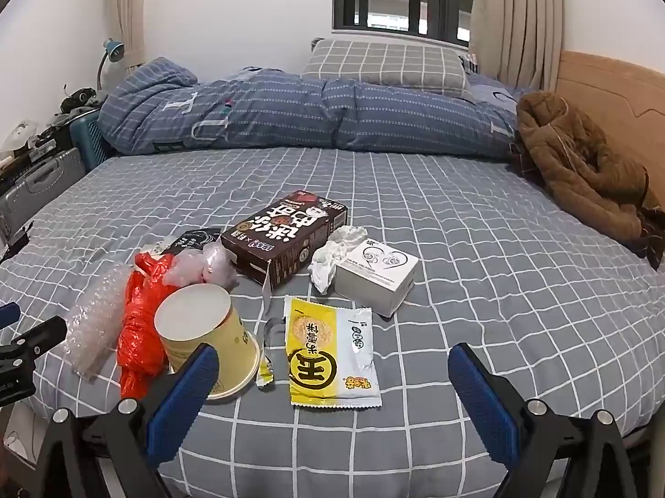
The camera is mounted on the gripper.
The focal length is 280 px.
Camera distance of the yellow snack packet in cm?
24.0cm.
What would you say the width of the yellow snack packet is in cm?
7.7cm.
